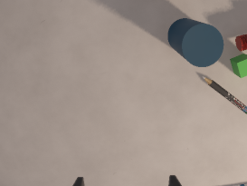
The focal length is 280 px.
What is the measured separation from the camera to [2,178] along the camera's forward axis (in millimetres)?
393

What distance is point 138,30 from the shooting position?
1.086ft

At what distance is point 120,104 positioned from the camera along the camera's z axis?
1.186ft

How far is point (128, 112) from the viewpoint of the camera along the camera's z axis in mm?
365

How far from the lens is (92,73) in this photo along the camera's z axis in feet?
1.14

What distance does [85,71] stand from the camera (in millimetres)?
345

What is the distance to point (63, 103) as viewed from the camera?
358 millimetres

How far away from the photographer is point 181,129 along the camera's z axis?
377 mm
